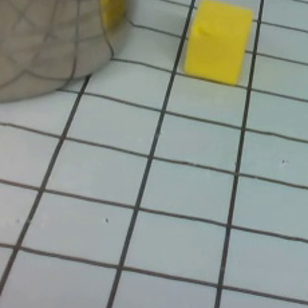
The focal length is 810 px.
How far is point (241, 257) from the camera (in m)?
0.466
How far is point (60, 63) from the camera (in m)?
0.519
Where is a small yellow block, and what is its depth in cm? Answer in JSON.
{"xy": [218, 39], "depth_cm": 56.9}
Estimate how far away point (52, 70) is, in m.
0.518
